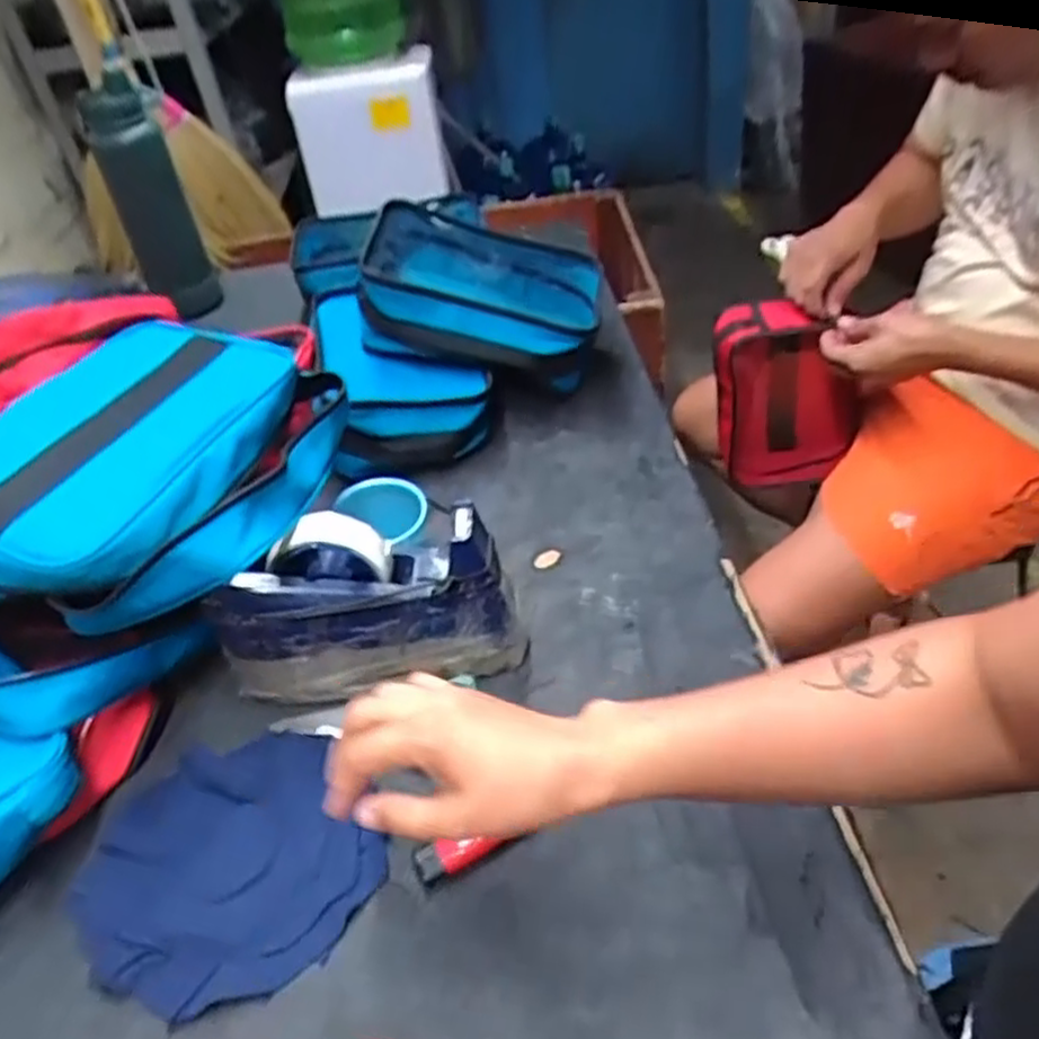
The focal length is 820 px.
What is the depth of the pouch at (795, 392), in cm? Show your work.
Opposite edges: (784, 297), (784, 485)
Real size ~ 23.6 cm
Size in the image = 485 - 297 = 188 px
Distance from the camera = focal length * real size / size in the image = 820 * 23.6 / 188 = 102.9 cm
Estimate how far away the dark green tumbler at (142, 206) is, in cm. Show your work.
Opposite edges: (103, 66), (206, 314)
Real size ~ 35.4 cm
Size in the image = sqrt((206 - 103)**2 + (314 - 66)**2) = 269 px
Distance from the camera = focal length * real size / size in the image = 820 * 35.4 / 269 = 107.9 cm
